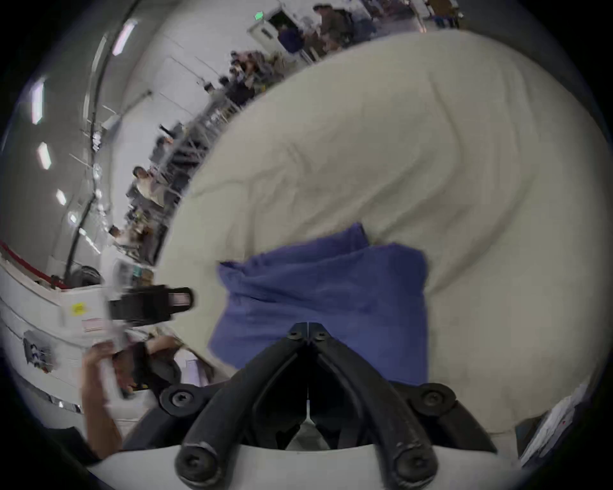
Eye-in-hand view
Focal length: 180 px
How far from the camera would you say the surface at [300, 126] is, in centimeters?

roughly 40.3 centimeters

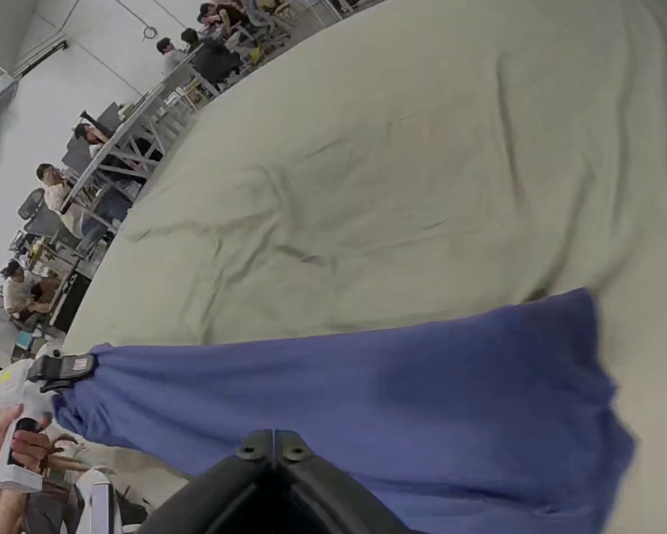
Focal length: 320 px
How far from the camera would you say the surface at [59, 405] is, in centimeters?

roughly 28.7 centimeters

